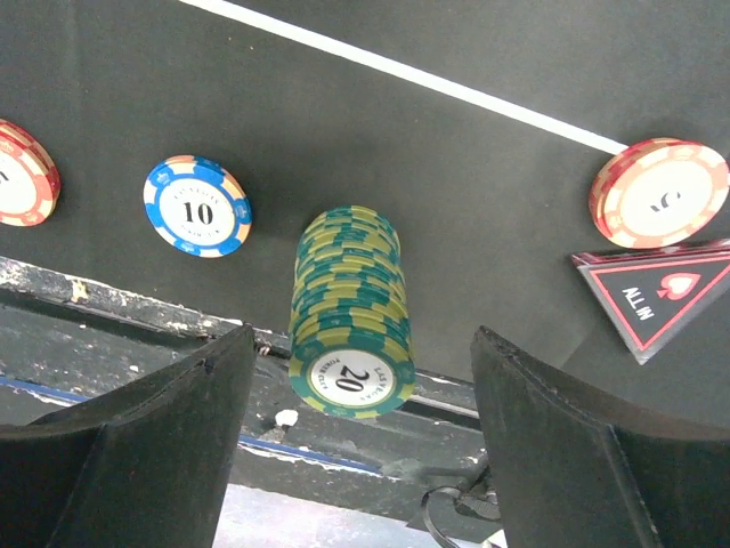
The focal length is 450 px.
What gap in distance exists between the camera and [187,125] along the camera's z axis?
0.162 meters

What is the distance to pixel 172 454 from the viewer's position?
87 mm

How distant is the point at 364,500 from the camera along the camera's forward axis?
0.317m

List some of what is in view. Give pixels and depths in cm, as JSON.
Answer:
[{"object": "red triangular marker", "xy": [667, 291], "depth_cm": 18.4}, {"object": "red chip", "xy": [660, 192], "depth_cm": 15.3}]

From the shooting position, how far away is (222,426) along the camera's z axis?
11.7 cm

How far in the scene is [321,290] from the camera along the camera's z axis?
14.2 cm

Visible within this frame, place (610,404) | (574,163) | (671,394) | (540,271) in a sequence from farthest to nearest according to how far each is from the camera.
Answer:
(671,394), (540,271), (574,163), (610,404)

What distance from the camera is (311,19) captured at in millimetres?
139

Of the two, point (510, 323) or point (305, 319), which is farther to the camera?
point (510, 323)

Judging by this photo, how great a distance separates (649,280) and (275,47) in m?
0.168

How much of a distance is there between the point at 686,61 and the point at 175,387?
0.175 meters

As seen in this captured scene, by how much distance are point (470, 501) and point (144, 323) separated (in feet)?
0.787

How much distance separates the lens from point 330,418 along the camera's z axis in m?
0.268

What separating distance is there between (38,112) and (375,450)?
0.245m

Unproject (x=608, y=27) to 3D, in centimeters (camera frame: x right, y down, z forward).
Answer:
(7.5, -7.7, 13.6)

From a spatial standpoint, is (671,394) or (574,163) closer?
(574,163)

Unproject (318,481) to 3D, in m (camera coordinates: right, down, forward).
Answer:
(-0.032, 0.138, 0.304)

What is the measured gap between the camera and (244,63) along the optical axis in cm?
14.8
